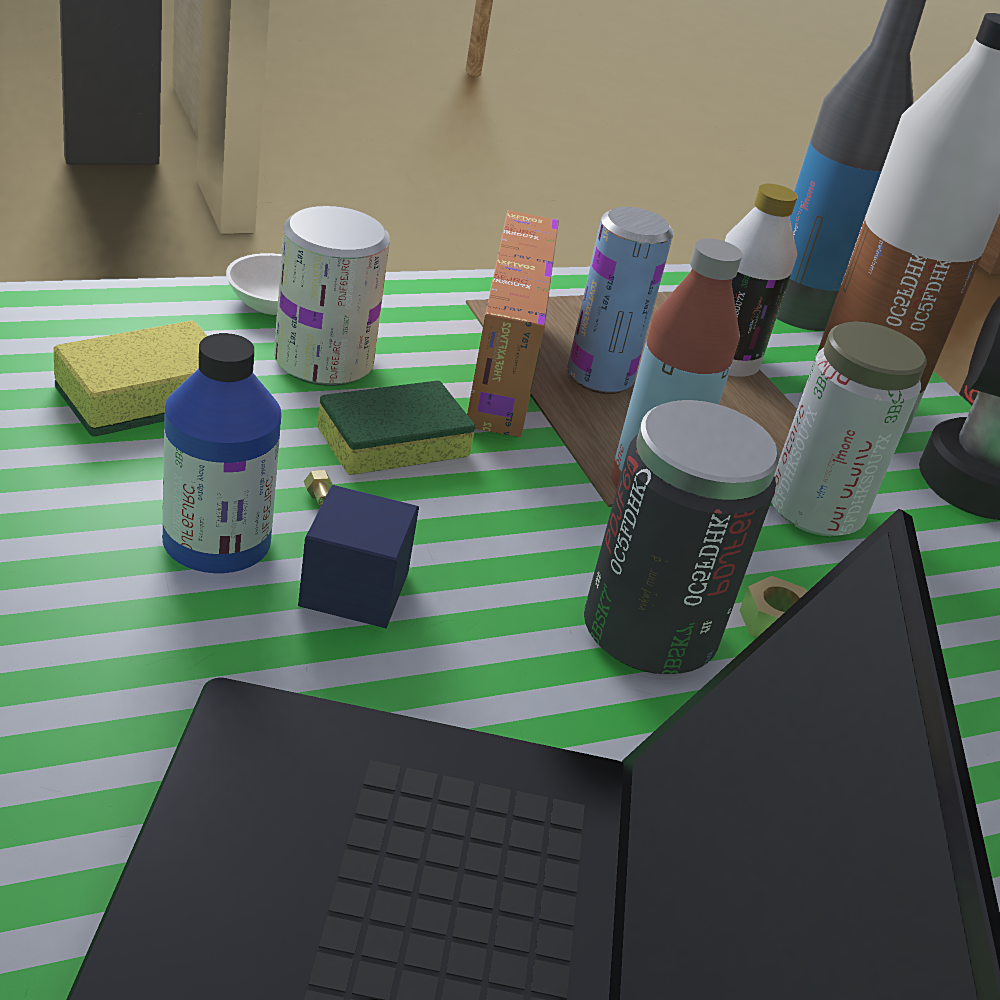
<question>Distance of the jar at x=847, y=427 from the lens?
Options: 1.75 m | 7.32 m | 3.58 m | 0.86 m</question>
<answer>0.86 m</answer>
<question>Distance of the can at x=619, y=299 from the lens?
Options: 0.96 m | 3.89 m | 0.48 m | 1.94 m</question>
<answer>0.96 m</answer>
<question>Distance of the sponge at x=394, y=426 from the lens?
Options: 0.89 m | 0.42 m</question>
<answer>0.89 m</answer>
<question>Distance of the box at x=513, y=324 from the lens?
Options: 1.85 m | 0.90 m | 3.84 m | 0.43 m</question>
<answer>0.90 m</answer>
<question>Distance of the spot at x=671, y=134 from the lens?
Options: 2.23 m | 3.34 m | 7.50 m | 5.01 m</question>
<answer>3.34 m</answer>
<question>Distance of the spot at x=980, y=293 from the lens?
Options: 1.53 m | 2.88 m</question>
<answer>2.88 m</answer>
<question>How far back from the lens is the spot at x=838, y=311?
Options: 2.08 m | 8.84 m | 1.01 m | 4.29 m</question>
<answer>1.01 m</answer>
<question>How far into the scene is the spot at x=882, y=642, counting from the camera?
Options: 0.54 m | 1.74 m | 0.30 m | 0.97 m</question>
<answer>0.54 m</answer>
